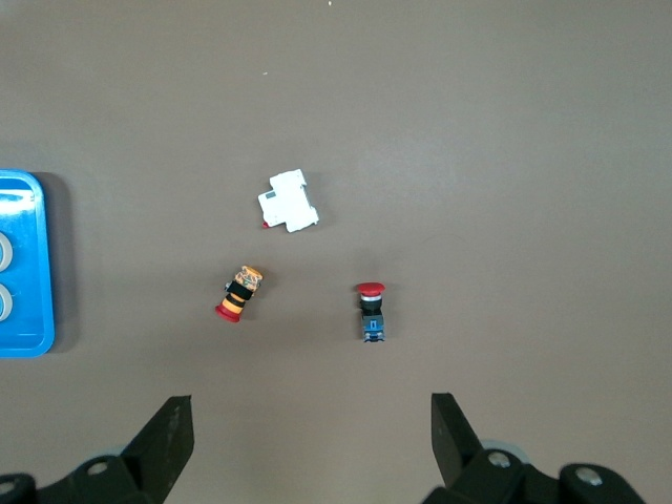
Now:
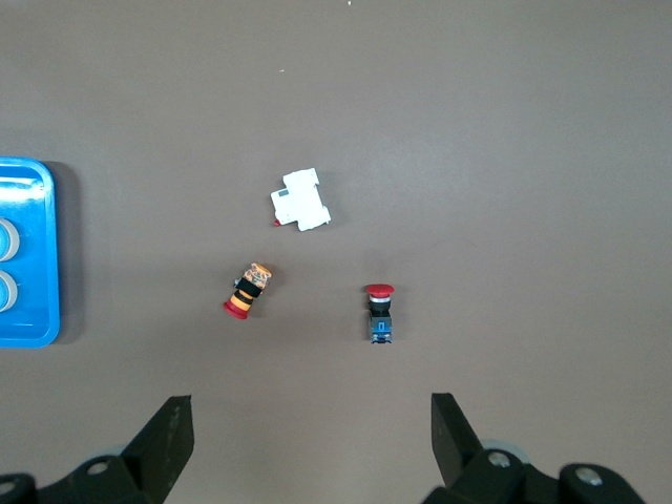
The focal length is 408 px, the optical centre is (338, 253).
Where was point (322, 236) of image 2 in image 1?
[311, 237]
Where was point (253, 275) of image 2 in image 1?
[244, 278]
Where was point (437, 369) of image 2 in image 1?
[431, 366]
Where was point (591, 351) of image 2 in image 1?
[587, 343]
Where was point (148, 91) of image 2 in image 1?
[134, 99]
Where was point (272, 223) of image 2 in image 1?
[261, 225]
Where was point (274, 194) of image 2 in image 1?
[261, 197]
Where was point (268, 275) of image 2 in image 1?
[258, 277]
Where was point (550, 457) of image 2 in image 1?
[550, 456]
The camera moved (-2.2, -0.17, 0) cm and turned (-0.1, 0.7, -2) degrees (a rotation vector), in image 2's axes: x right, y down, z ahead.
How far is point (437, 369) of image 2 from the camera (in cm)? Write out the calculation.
Match in image 1: (431, 366)
Lens distortion: small
With the camera's turn undone = (431, 366) rotated by (0.1, -0.7, 2) degrees = (422, 368)
Disparity in x = 422 - 437 = -15 px
Pixels from centre = 422 - 338 = 84 px
Depth = (focal length · move right - pixels from centre · move ahead) / disparity = (408 · (-2.2) - 84 · 0) / (-15) = (-897.6 - 0) / (-15) = -897.6 / (-15) = 59.8 cm
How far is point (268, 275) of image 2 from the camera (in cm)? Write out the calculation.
Match in image 1: (258, 277)
Lens distortion: small
With the camera's turn undone = (258, 277) rotated by (0.1, -0.7, 2) degrees = (252, 273)
Disparity in x = 252 - 268 = -16 px
Pixels from centre = 252 - 338 = -86 px
Depth = (focal length · move right - pixels from centre · move ahead) / disparity = (408 · (-2.2) - (-86) · 0) / (-16) = (-897.6 - 0) / (-16) = -897.6 / (-16) = 56.1 cm
